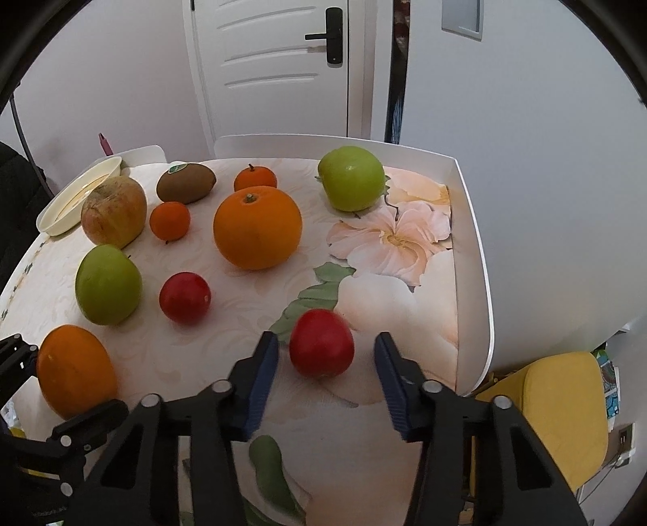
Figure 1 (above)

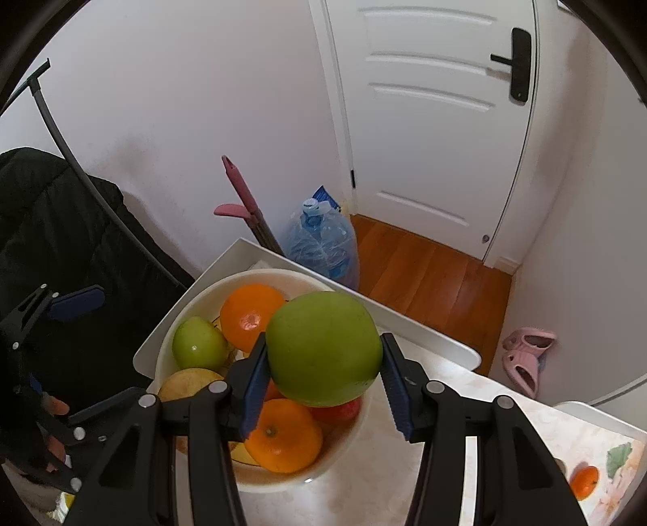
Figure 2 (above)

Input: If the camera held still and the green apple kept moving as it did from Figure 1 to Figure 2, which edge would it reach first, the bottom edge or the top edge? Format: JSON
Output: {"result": "the bottom edge"}
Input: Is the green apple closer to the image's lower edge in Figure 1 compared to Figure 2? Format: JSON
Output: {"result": "no"}
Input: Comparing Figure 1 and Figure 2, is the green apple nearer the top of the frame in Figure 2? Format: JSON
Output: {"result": "no"}
